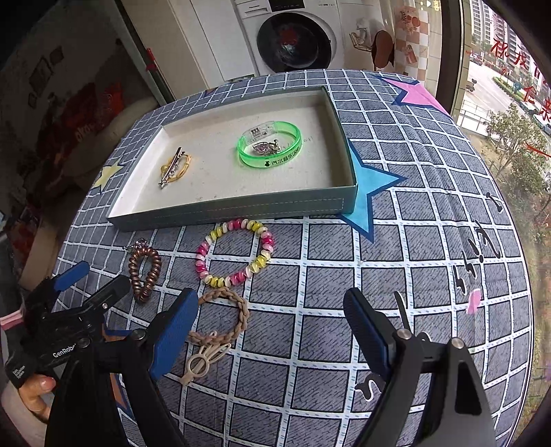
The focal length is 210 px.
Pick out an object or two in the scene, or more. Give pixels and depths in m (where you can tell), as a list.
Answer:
- beige hair clip (203, 364): 0.140 m
- braided tan tie (224, 316)
- copper spiral tie (144, 271)
- green bangle (271, 147)
- silver clip (173, 167): 0.264 m
- grey-green tray (240, 206): 0.178 m

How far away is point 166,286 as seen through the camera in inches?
7.26

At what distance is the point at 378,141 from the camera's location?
0.215 metres

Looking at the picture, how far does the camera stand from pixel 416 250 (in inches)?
5.75

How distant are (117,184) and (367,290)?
1.401 ft

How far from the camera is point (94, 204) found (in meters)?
0.319

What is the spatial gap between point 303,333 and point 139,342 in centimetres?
11.1

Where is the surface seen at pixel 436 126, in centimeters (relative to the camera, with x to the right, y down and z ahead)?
(25.2, -16.5, 21.3)

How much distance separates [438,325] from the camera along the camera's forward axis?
0.368 feet

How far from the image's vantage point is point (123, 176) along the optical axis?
0.328 metres

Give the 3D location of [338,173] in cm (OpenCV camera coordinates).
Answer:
(6.8, -6.1, 19.8)

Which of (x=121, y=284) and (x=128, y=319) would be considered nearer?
(x=121, y=284)

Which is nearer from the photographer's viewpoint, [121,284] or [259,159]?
[121,284]

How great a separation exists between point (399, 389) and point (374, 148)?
0.238m

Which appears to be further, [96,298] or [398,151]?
[398,151]

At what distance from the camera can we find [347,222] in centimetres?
17.4

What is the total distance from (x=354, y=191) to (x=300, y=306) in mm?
96

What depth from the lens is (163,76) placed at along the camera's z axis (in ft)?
2.701
